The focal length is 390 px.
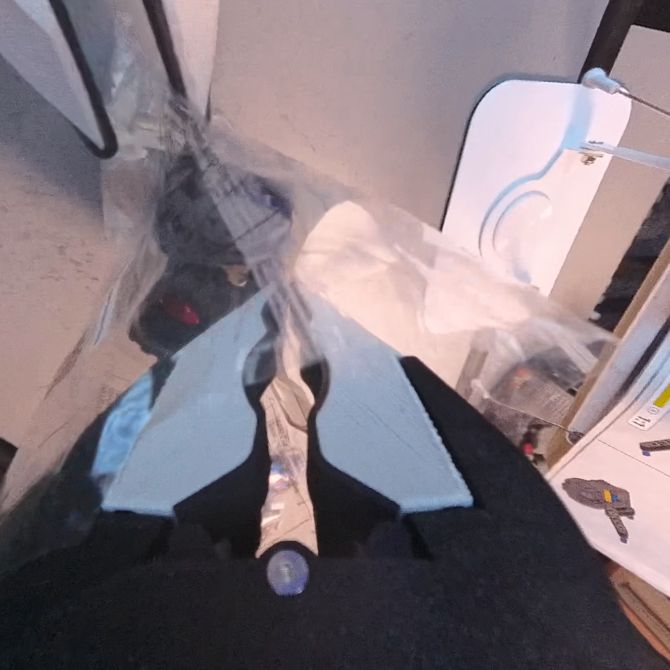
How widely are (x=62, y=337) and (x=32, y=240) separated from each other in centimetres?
7.5

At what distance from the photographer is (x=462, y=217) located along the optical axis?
0.351 m

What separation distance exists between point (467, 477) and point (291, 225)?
0.234 ft

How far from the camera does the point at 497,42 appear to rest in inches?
11.06

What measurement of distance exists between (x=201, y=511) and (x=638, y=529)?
34.1 centimetres

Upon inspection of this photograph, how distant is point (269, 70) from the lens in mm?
228

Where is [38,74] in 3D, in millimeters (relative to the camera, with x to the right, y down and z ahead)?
(-60, -52, 69)

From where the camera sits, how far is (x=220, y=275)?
10.9 centimetres

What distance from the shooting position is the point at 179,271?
115mm

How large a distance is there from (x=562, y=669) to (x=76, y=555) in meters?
0.064

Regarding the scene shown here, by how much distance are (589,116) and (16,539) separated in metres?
0.445

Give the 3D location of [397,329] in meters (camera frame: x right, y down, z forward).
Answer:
(0.059, -0.006, 0.397)

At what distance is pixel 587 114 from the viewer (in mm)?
344

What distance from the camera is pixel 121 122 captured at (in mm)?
194

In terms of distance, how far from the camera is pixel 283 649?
0.149ft

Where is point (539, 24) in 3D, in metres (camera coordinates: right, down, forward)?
(0.142, -0.221, 0.286)

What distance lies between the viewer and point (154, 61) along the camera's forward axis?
0.198m
